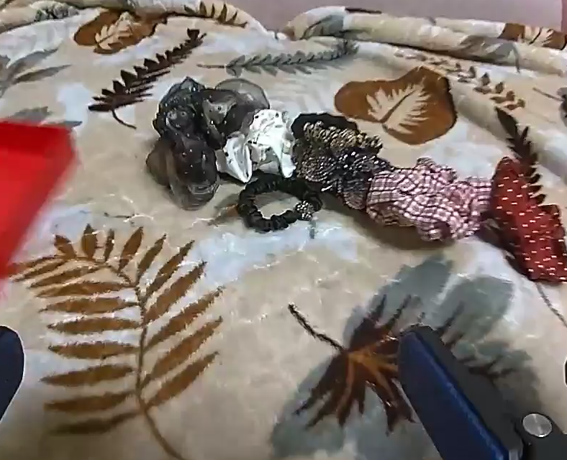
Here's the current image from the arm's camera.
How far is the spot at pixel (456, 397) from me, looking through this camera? It's roughly 8.6 centimetres from the lens.
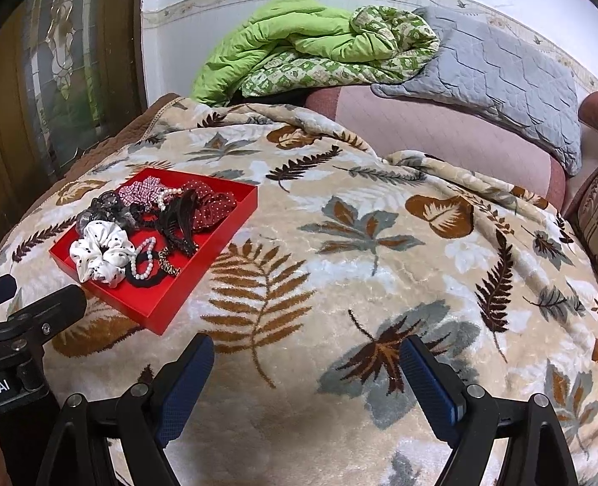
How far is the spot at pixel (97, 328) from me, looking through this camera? It's roughly 20.0 centimetres from the lens.
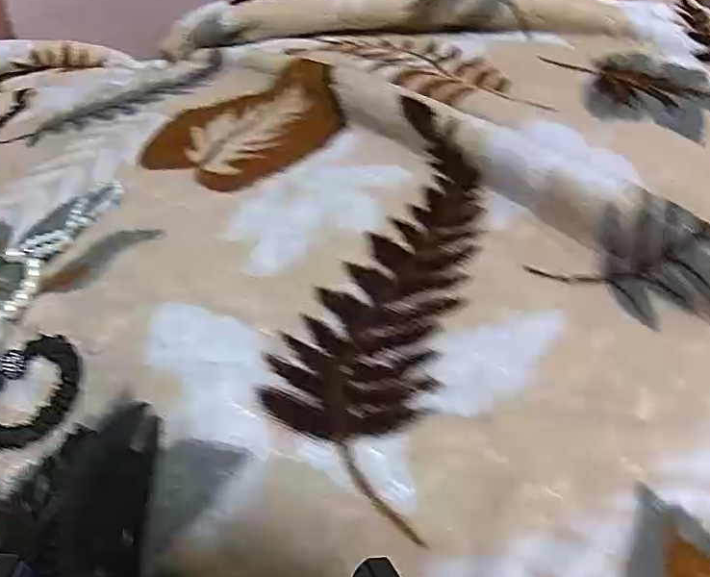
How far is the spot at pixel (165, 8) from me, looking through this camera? It's roughly 51.8 centimetres from the lens.
